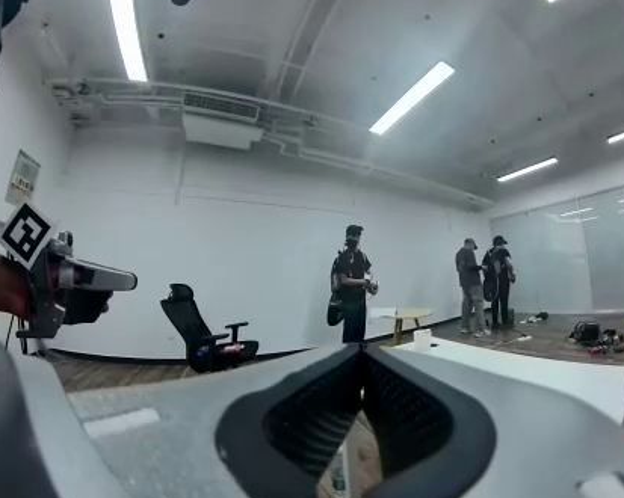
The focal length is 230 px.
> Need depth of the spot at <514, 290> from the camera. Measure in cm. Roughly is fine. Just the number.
376
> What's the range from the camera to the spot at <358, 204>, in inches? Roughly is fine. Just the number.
140
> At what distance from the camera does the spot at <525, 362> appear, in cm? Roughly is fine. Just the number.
50
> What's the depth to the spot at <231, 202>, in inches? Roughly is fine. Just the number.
118
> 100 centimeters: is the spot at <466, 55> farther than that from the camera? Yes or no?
yes
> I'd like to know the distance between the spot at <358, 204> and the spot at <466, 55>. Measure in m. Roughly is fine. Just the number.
2.58
